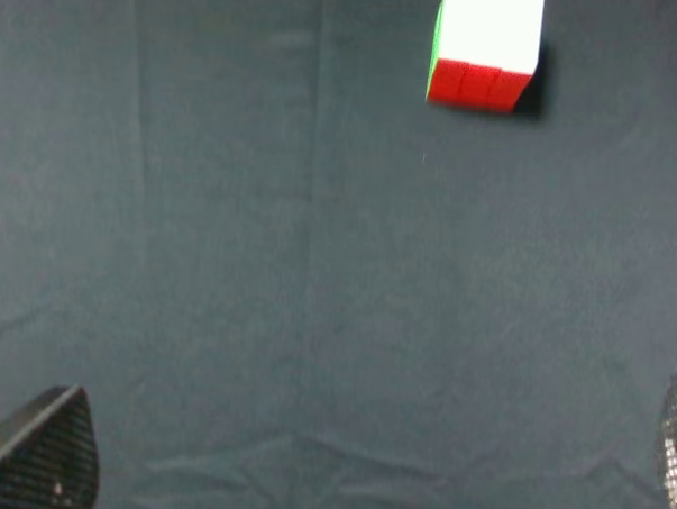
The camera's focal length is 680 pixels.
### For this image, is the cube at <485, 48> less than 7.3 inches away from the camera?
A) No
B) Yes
A

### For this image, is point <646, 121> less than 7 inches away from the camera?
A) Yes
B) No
B

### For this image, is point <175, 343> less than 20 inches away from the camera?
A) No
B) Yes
B

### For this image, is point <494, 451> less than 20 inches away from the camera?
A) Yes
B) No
A

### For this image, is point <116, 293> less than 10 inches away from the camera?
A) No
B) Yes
A

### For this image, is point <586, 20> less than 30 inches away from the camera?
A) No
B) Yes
B

